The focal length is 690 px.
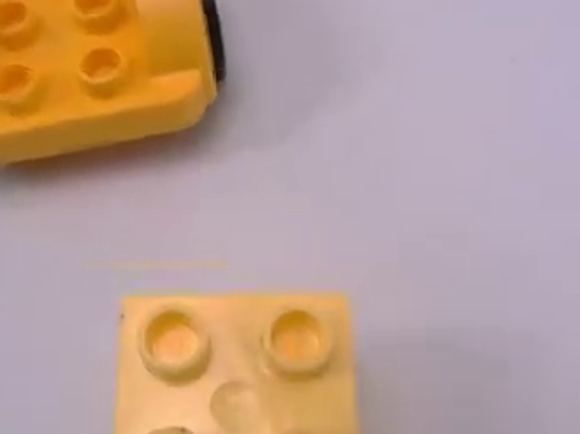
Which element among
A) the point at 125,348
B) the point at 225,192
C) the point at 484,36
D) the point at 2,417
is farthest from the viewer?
the point at 484,36

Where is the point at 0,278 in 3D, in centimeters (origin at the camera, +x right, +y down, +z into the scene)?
(-5.6, 1.2, 12.9)

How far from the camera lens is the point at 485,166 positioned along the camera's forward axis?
142mm

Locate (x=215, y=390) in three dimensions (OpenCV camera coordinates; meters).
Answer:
(-0.010, 0.022, 0.087)

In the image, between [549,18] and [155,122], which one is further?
[549,18]

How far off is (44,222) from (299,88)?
6.1 centimetres

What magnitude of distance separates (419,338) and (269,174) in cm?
4.4

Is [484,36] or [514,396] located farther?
[484,36]

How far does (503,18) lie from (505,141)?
0.111 feet

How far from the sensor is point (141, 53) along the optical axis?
0.420 ft

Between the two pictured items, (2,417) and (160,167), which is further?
(160,167)

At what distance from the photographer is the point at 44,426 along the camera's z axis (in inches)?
4.55

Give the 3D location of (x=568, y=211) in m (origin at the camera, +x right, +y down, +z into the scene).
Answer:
(0.053, -0.001, 0.138)

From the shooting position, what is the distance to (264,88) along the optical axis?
0.497 feet

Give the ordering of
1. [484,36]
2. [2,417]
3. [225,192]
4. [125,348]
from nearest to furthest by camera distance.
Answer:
[125,348] → [2,417] → [225,192] → [484,36]

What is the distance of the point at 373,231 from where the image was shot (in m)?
0.135

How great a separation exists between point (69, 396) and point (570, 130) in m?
0.112

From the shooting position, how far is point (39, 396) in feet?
0.387

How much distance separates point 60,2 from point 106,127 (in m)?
0.029

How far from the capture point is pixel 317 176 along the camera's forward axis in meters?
0.141

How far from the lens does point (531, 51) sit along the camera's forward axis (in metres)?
0.157

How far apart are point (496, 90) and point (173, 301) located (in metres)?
0.093

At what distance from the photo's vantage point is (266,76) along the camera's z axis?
153 millimetres
